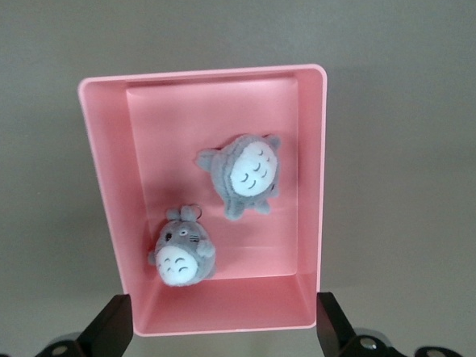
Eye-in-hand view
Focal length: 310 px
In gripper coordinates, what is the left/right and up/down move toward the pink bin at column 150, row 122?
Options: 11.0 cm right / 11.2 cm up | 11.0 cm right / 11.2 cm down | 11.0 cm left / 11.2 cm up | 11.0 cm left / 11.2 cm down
11.0 cm left / 11.2 cm up
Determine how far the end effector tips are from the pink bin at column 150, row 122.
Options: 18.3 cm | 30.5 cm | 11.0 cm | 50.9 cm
30.5 cm
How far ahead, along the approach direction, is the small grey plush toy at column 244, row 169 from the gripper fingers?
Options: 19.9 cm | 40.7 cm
19.9 cm
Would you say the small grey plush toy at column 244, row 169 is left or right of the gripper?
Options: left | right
right
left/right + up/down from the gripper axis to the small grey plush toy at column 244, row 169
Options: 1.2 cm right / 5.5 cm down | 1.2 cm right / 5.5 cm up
1.2 cm right / 5.5 cm up
